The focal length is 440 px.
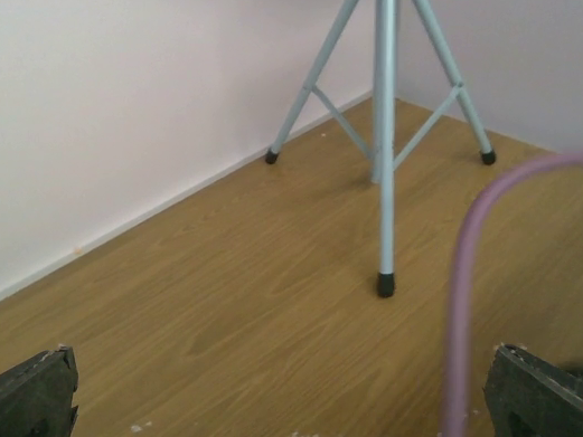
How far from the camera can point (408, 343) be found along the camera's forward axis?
0.426m

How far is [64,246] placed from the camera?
1.876 feet

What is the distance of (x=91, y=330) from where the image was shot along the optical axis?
1.535 ft

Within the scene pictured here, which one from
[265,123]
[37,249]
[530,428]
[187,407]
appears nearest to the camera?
[530,428]

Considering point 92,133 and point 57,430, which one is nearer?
point 57,430

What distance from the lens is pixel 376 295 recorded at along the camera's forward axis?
47.4 centimetres

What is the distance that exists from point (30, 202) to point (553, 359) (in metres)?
0.583

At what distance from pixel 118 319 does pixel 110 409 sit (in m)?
0.105

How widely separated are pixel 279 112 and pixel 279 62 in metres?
0.082

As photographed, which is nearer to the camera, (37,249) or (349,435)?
(349,435)

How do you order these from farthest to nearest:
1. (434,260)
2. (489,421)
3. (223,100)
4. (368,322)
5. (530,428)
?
(223,100) → (434,260) → (368,322) → (489,421) → (530,428)

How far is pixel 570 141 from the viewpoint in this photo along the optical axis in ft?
2.196

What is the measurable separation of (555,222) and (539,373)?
0.533 meters

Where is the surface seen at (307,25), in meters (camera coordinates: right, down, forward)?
(0.024, -0.305, 0.691)

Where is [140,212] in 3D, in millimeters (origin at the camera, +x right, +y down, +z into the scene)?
(-219, -8, 628)

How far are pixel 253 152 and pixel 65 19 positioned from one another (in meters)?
0.342

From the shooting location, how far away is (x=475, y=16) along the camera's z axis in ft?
2.249

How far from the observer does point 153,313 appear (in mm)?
479

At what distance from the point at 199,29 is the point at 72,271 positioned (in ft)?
1.152

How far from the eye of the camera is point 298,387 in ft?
1.317

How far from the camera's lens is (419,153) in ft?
2.196

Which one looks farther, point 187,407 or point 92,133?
point 92,133

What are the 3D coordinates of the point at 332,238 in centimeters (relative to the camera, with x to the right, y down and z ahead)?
(5.1, 2.5, 54.6)
